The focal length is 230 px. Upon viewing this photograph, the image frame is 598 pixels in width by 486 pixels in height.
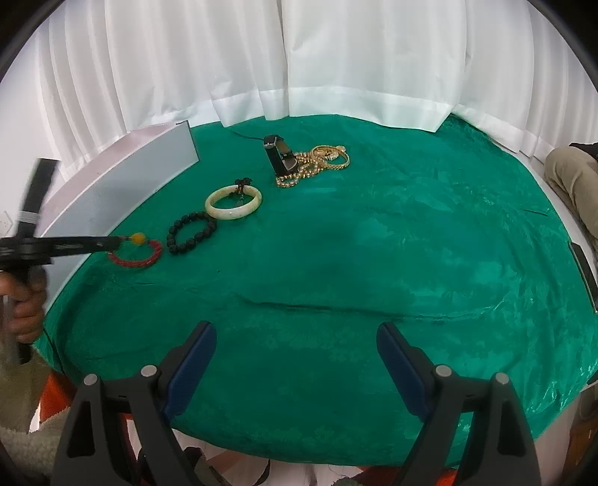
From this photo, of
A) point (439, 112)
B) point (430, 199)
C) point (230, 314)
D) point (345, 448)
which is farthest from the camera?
point (439, 112)

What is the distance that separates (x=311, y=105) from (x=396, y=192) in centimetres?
41.1

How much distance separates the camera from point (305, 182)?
0.32m

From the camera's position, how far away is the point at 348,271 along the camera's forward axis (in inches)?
8.49

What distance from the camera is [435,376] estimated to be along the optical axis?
6.2 centimetres

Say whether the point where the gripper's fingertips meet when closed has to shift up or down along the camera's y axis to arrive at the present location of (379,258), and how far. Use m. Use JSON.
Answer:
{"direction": "up", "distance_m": 0.036}

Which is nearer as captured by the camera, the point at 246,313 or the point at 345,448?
the point at 345,448

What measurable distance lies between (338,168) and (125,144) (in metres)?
0.61

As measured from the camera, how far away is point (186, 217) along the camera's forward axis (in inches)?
11.56

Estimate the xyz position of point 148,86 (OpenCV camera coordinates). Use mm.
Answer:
(-520, -601, 507)

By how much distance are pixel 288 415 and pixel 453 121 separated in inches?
32.16

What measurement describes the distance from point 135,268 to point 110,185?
17.8 cm

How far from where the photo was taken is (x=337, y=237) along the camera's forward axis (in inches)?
9.69

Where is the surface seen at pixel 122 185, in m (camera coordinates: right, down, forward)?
(-0.305, -0.126, 0.303)

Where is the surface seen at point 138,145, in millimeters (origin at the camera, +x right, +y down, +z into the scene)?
(-468, -330, 501)

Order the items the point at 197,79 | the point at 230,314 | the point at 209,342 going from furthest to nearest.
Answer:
the point at 197,79
the point at 230,314
the point at 209,342

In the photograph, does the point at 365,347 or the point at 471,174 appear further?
the point at 471,174

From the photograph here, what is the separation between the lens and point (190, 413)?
14.0cm

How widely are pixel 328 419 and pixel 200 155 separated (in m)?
0.53

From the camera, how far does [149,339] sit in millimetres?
181

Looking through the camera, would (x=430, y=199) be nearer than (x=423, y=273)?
No

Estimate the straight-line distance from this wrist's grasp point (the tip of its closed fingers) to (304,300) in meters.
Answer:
0.07

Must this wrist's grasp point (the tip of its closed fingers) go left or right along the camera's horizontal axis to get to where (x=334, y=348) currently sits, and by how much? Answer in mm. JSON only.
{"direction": "right", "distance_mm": 29}

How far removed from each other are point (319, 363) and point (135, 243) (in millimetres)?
293

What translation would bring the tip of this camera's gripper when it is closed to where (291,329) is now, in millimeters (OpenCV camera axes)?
(-4, 24, 55)

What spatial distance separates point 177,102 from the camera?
549mm

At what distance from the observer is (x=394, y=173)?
0.32 meters
